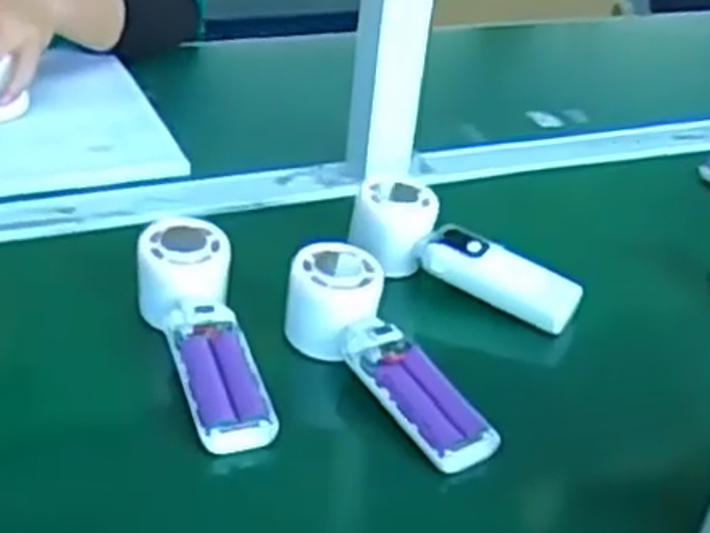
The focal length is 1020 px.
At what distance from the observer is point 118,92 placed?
912mm

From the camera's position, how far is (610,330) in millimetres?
1245

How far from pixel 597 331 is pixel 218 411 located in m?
0.779

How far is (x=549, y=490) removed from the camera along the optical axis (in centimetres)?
130.4

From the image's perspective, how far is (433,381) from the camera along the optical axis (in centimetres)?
58.4

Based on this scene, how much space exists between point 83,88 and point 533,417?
0.705 metres

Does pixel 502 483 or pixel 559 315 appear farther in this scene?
pixel 502 483

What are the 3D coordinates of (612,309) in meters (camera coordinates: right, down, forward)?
(0.314, 0.052, 1.250)

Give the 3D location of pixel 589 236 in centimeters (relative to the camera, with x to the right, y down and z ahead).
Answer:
(28.7, -3.6, 125.0)

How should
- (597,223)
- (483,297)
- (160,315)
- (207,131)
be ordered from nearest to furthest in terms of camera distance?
(160,315), (483,297), (207,131), (597,223)

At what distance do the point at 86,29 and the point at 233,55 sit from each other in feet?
0.714

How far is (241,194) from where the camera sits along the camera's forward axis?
2.567ft

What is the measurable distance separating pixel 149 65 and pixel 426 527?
701 millimetres

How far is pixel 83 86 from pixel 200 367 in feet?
1.405

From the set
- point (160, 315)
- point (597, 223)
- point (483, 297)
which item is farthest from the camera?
point (597, 223)

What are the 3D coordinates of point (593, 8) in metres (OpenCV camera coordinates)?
(0.390, -0.422, 1.680)

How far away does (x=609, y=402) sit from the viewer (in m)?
1.252

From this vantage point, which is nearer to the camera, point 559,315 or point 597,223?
point 559,315

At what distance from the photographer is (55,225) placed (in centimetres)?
73.6

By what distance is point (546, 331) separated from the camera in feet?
2.233

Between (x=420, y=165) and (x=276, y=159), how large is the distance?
29.6 cm

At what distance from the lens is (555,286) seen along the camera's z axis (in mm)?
695
